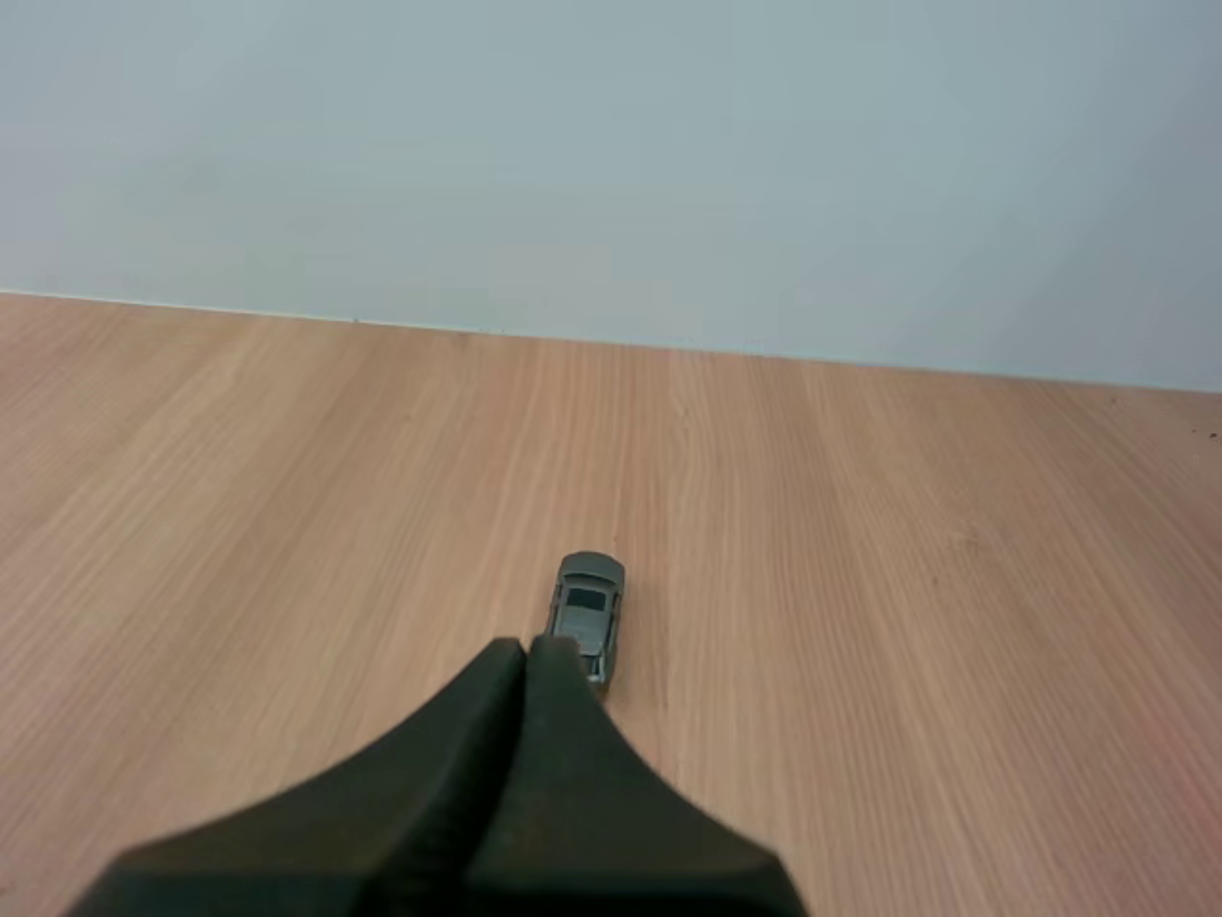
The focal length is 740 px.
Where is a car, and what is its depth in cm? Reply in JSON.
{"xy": [587, 597], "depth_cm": 26.7}
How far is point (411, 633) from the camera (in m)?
0.277
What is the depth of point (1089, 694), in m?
0.274
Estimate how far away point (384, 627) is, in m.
0.278
